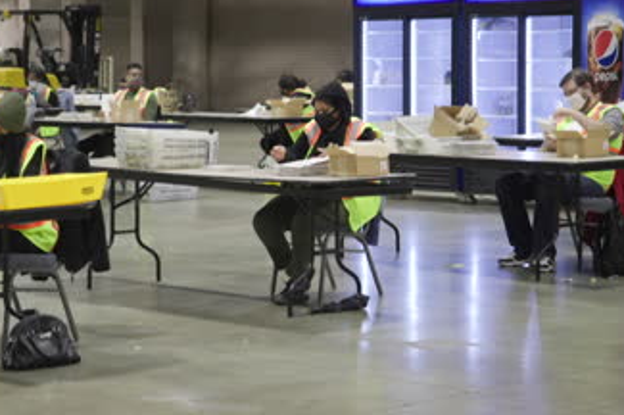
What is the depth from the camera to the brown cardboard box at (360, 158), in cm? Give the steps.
Opposite edges: (325, 154), (389, 154)
Physical size across the view ≈ 38.4 cm
Size in pixels = 389 − 325 = 64 px
Focal length ≈ 1450 px
Distance from the camera = focal length × physical size / size in pixels = 1450 × 38.4 / 64 = 870.0 cm
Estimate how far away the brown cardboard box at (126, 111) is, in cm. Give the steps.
Opposite edges: (110, 111), (142, 111)
Physical size across the view ≈ 33.3 cm
Size in pixels = 142 − 110 = 32 px
Distance from the camera = focal length × physical size / size in pixels = 1450 × 33.3 / 32 = 1508.9 cm
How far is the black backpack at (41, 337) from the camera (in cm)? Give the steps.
Opposite edges: (2, 356), (81, 356)
Physical size across the view ≈ 38.3 cm
Size in pixels = 81 − 2 = 79 px
Distance from the camera = focal length × physical size / size in pixels = 1450 × 38.3 / 79 = 703.0 cm
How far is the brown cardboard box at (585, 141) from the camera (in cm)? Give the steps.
Opposite edges: (555, 144), (608, 143)
Physical size across the view ≈ 36.7 cm
Size in pixels = √((608 − 555)² + (144 − 143)²) = 53 px
Distance from the camera = focal length × physical size / size in pixels = 1450 × 36.7 / 53 = 1004.1 cm
